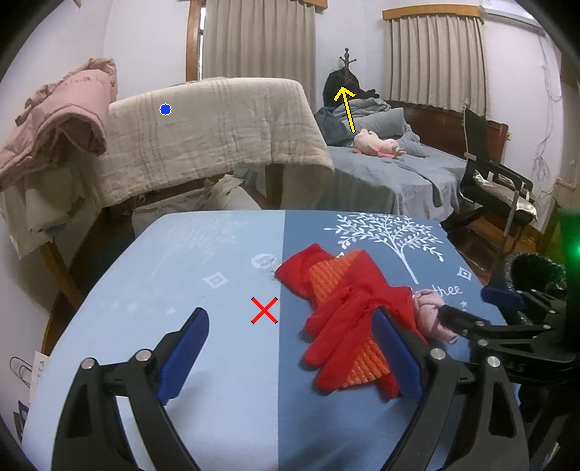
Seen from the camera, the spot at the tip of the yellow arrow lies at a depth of 91.2 inches.
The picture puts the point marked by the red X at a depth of 8.6 inches.
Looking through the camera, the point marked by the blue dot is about 16.1 inches away.
